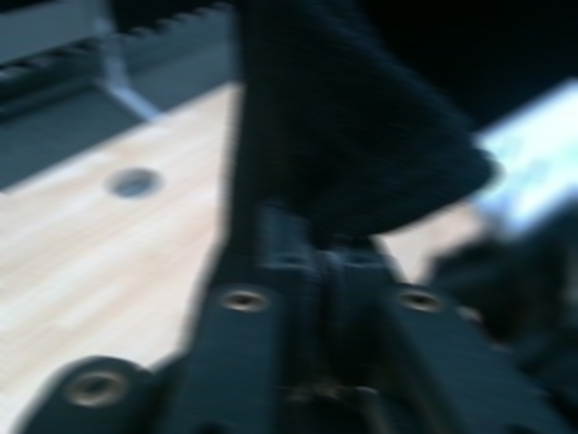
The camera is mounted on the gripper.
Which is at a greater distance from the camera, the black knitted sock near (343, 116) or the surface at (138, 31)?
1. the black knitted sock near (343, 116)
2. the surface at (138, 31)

2

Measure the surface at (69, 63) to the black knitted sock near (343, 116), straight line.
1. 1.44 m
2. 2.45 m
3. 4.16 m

2

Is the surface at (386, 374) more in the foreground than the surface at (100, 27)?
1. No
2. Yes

2

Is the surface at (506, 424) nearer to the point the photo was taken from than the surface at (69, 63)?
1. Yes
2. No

1

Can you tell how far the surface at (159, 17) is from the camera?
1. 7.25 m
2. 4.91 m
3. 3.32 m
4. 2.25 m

4

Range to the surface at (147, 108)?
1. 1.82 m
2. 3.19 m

1

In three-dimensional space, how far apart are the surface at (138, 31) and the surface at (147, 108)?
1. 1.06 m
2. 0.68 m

2

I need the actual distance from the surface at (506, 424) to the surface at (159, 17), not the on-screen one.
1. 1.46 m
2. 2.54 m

2

